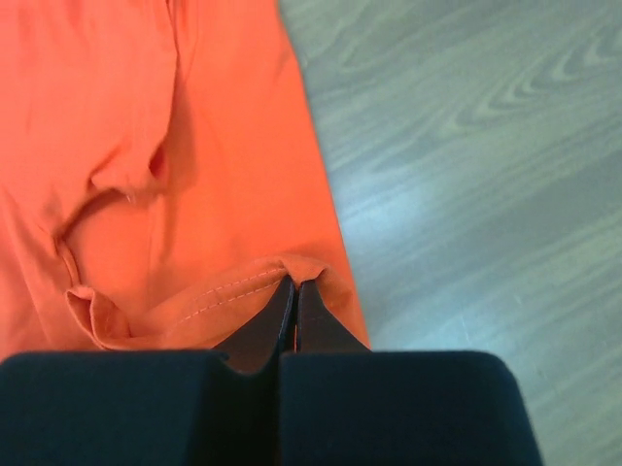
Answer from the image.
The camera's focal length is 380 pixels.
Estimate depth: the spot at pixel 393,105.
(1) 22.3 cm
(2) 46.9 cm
1
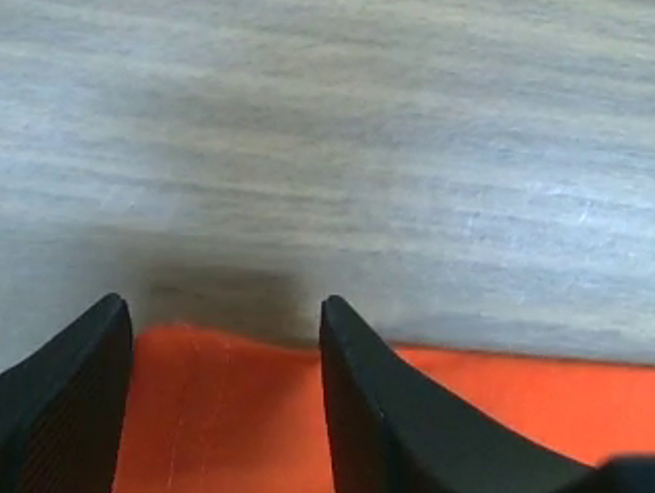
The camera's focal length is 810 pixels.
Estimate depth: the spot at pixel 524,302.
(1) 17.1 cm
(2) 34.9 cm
1
